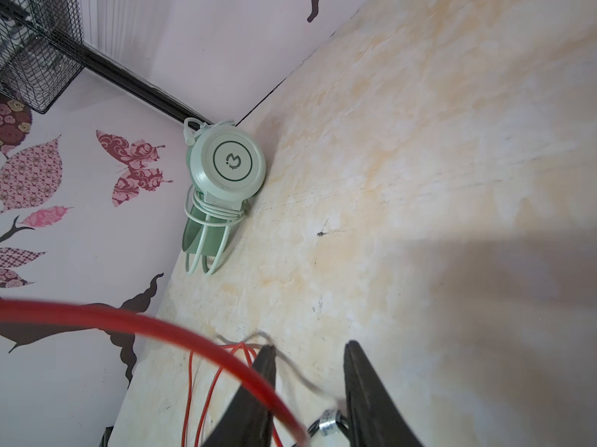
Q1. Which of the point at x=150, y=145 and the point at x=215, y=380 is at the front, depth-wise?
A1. The point at x=215, y=380 is closest.

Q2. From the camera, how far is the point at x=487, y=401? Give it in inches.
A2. I'd say 3.9in.

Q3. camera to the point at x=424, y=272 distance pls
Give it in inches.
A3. I'd say 5.4in.

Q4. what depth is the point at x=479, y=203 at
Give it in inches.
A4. I'd estimate 4.9in.

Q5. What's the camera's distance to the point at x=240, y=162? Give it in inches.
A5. 13.3in or so.

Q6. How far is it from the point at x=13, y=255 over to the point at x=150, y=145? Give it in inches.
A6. Just about 13.7in.

